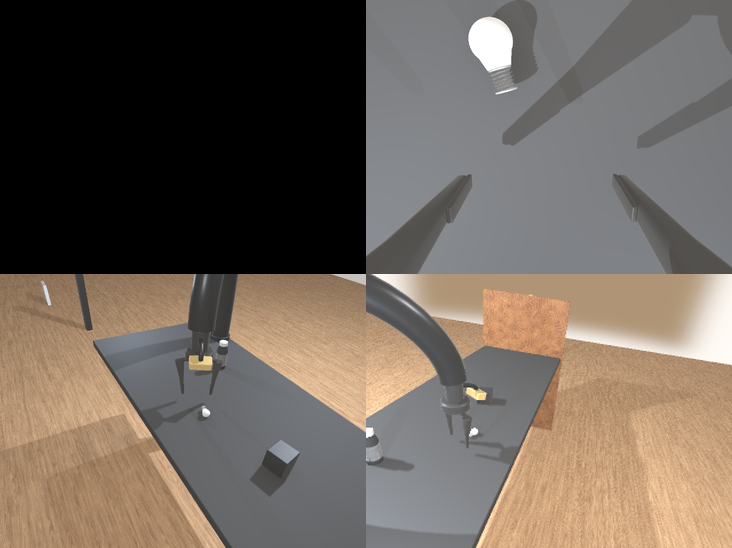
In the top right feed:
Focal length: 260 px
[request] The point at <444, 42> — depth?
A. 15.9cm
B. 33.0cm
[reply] A
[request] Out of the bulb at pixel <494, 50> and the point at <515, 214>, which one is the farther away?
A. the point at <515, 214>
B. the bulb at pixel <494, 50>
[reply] A
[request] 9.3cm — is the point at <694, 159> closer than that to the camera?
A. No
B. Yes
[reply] A
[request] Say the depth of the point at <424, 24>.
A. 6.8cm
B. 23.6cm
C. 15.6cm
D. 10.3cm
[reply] C
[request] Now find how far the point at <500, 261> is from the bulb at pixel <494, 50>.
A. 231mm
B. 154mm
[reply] B
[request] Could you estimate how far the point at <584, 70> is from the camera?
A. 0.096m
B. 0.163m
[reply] B
